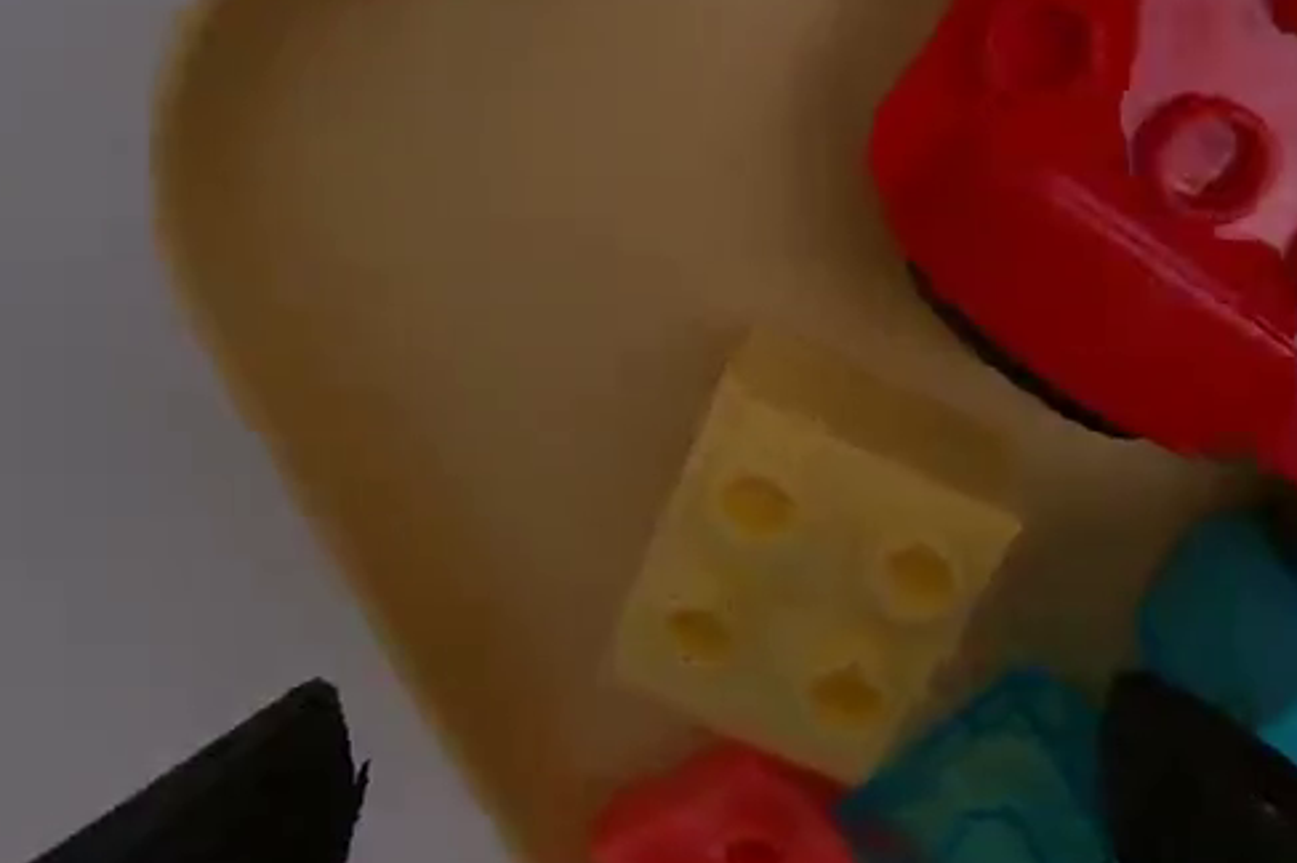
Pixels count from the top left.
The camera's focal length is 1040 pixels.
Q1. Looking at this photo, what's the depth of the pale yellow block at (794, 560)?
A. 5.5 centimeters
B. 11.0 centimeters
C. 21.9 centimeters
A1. B

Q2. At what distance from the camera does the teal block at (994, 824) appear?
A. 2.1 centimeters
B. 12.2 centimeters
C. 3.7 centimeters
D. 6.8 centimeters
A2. B

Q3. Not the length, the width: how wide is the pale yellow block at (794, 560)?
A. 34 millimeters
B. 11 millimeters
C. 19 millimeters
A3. A

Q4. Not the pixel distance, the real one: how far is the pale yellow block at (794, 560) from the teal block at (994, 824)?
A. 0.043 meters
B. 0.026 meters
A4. A

